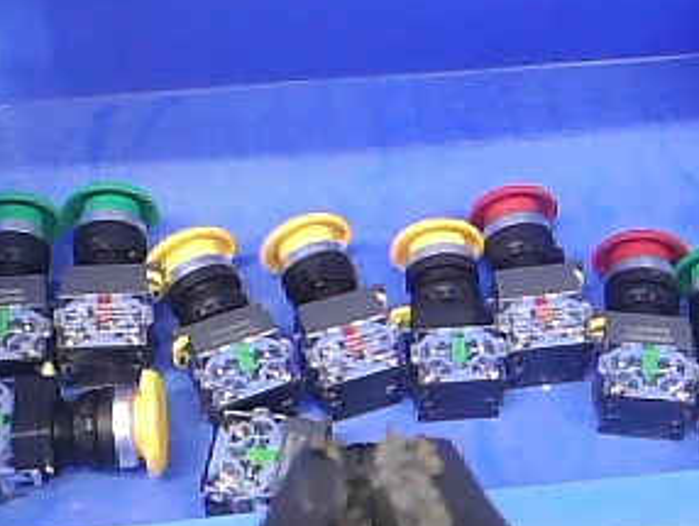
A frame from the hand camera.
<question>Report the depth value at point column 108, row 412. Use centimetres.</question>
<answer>Close to 42 centimetres.</answer>
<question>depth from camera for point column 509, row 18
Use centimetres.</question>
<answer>About 55 centimetres from the camera.</answer>
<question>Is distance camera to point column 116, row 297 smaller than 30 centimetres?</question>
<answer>no</answer>
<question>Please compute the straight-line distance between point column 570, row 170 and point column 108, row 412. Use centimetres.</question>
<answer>About 24 centimetres.</answer>
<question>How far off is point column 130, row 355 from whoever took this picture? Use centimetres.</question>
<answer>44 centimetres.</answer>
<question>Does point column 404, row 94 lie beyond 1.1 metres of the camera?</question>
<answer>no</answer>
